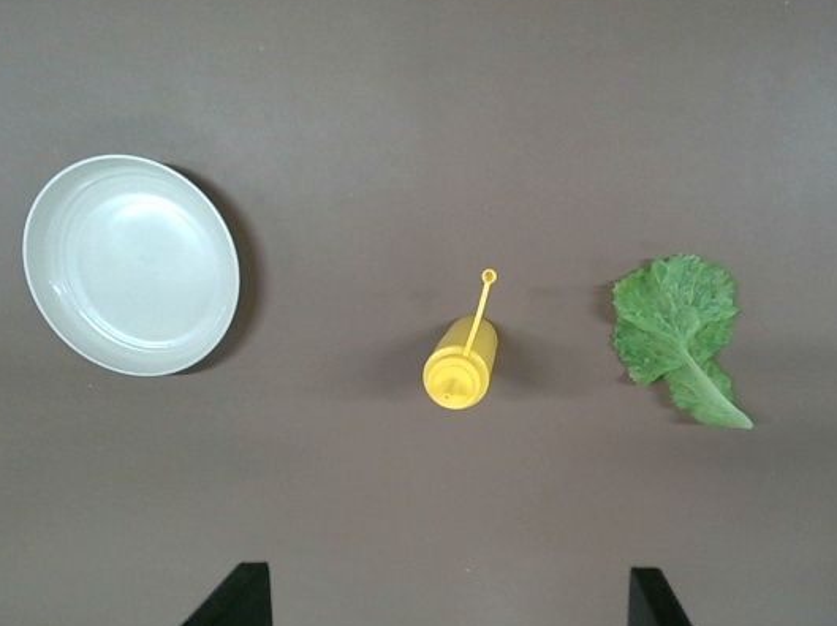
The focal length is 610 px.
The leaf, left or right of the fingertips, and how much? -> right by 178 mm
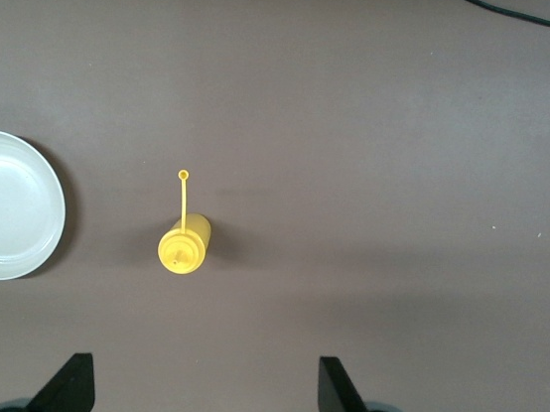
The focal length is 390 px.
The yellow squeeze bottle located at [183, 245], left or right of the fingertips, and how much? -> left by 38 mm
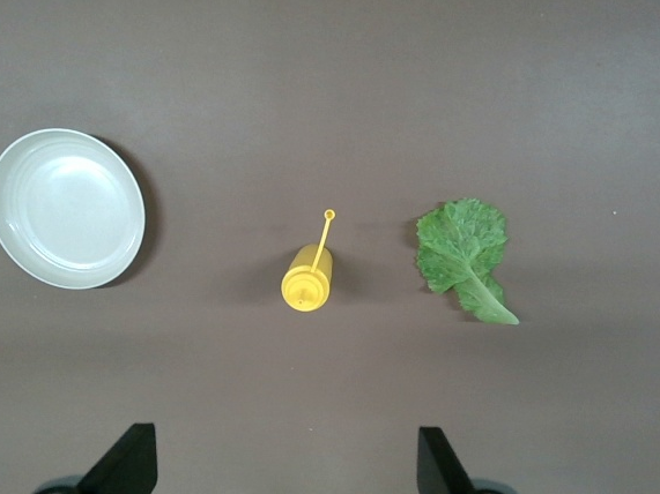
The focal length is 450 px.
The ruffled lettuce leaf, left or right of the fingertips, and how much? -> right by 188 mm
